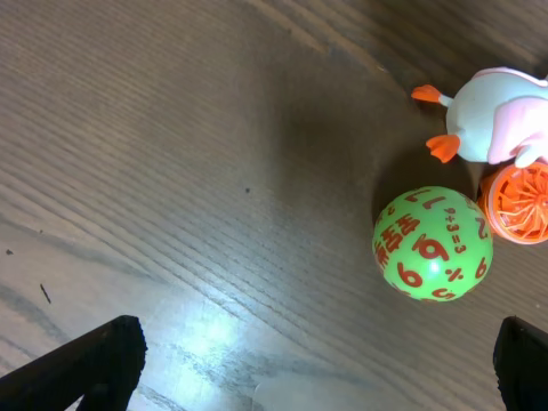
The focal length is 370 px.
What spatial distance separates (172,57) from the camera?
0.248 meters

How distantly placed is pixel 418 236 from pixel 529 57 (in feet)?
0.534

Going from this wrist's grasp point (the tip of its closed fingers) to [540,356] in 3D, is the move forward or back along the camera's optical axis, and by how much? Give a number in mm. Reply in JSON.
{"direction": "back", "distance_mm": 26}

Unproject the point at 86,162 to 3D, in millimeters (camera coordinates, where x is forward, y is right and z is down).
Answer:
(253, -120, -28)

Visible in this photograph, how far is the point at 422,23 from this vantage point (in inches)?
9.36

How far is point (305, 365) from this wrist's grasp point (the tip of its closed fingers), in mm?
171

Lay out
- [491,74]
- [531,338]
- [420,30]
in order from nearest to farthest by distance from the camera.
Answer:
[531,338] → [491,74] → [420,30]

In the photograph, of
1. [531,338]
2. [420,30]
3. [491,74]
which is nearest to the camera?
[531,338]

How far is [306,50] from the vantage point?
9.56 inches

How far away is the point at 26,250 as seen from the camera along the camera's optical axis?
10.08 inches

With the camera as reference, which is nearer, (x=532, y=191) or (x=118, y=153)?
(x=532, y=191)

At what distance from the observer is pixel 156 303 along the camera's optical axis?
252 millimetres

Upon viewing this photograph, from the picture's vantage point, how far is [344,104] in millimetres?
242

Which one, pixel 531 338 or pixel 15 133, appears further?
pixel 15 133

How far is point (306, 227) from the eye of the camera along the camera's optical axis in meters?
0.246

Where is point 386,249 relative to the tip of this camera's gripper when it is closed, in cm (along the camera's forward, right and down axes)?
(10.1, 5.2, -1.0)

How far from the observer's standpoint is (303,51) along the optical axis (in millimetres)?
243

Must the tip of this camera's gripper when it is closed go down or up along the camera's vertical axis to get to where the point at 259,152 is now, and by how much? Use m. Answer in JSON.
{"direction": "up", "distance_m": 0.069}

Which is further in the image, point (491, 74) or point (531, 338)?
point (491, 74)

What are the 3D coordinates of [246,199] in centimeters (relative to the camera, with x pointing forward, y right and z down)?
(24.7, -1.8, -0.4)

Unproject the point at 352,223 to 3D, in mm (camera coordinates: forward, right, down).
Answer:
(244, 53, 12)

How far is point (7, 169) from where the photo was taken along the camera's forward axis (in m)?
0.255

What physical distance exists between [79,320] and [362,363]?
0.190 meters

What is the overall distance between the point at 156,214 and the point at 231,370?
0.115m

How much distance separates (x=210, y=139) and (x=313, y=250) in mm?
99

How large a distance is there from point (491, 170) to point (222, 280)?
196 millimetres

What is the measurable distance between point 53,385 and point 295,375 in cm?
20.2
